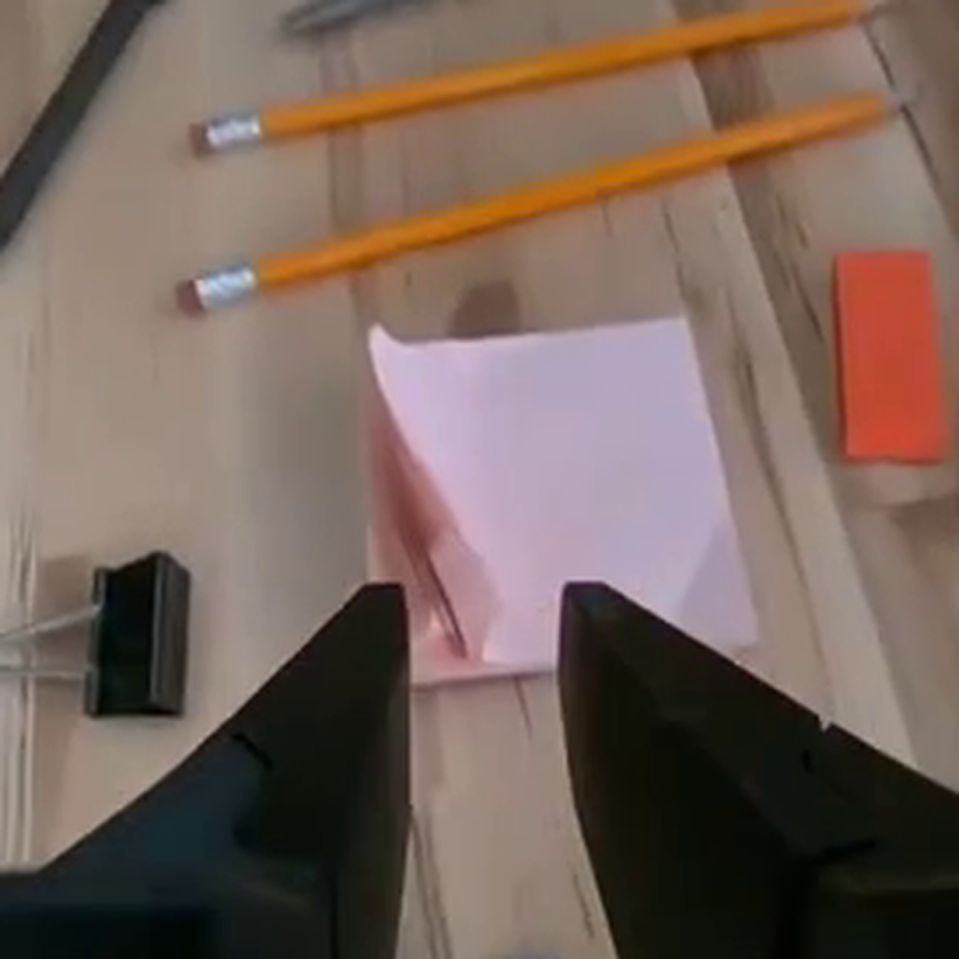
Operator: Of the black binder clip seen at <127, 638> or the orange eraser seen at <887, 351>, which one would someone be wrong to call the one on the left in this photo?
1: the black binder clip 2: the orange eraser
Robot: 2
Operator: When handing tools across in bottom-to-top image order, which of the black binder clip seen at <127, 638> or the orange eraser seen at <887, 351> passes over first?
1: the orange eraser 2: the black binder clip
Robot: 2
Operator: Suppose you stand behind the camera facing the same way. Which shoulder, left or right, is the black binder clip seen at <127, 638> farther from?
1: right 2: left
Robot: 1
